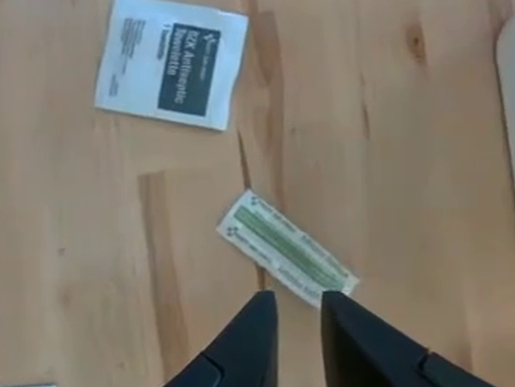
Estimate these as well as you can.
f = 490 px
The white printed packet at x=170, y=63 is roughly 5.6 cm across.
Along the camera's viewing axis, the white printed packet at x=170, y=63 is 20.1 cm out.
